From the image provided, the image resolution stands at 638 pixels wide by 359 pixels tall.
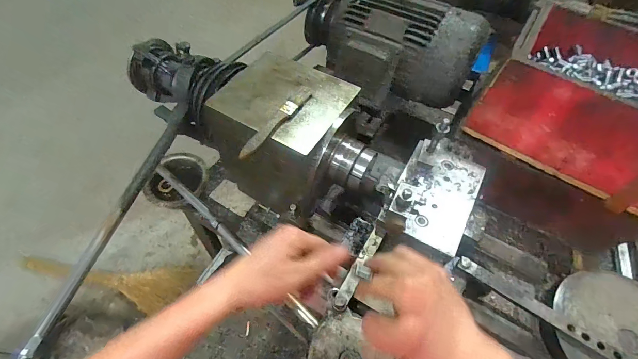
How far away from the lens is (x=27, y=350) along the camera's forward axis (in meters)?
0.337

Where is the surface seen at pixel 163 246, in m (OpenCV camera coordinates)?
(-0.719, 0.310, 1.416)

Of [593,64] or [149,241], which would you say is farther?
[149,241]

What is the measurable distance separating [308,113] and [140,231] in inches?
52.65

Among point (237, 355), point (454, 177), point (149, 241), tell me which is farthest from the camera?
point (149, 241)

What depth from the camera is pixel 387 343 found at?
269mm

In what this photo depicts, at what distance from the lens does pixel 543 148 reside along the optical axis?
0.540 m

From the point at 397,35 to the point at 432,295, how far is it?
21.62 inches

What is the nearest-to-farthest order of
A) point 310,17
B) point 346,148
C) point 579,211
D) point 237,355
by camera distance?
point 346,148
point 579,211
point 310,17
point 237,355

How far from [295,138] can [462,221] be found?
27.4 centimetres

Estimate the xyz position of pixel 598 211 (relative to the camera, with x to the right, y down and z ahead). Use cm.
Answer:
(54.3, 6.3, 64.2)

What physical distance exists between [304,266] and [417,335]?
0.357ft

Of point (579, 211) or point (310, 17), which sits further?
point (310, 17)

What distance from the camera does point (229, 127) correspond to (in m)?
0.529

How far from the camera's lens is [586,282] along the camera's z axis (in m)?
0.486

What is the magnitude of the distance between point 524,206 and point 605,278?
220 mm

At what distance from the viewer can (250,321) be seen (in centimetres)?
124.8

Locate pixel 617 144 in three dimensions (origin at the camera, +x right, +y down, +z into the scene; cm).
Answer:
(43.3, -5.2, 48.1)

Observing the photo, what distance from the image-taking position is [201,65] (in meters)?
0.528

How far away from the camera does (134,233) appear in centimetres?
142.6

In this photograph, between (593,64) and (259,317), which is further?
(259,317)

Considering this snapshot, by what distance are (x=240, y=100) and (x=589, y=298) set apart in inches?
22.75

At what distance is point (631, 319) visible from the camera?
463mm
